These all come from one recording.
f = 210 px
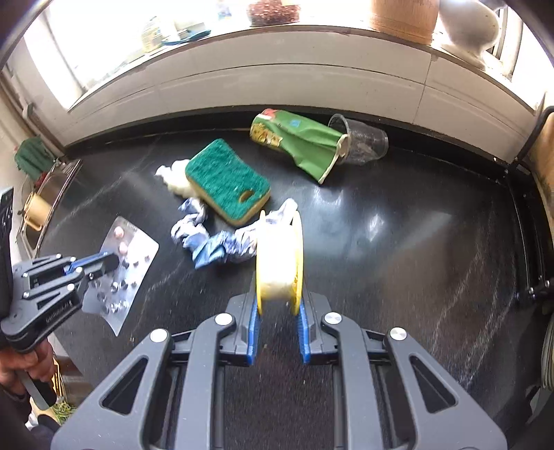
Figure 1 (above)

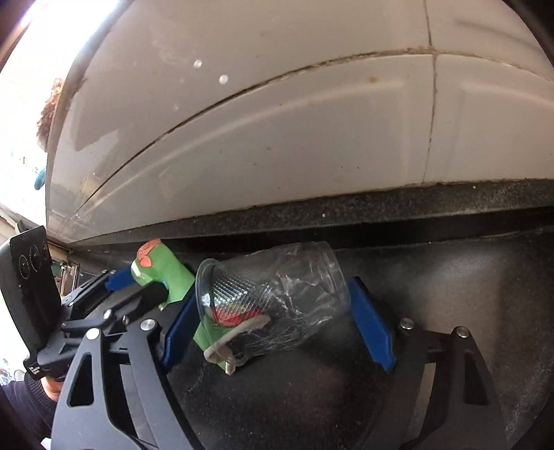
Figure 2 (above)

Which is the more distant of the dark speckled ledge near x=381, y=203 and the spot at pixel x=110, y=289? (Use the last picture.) the spot at pixel x=110, y=289
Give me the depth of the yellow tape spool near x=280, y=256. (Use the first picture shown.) roughly 0.101 meters
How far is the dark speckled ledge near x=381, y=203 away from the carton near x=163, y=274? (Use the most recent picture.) roughly 0.155 meters
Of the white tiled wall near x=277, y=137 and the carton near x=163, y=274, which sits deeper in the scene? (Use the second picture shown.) the carton
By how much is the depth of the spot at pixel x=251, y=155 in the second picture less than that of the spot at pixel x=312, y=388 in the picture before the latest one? 0.067 meters
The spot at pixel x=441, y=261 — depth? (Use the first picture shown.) roughly 0.198 meters
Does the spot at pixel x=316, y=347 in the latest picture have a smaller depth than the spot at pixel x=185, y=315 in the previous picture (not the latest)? yes
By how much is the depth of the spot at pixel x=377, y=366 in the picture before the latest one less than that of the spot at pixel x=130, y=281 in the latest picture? 0.105 meters
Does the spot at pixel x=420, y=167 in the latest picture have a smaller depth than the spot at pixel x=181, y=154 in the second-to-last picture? yes
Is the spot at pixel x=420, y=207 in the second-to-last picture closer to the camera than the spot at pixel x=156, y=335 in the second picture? no
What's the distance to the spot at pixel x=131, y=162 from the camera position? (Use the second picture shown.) roughly 0.103 meters
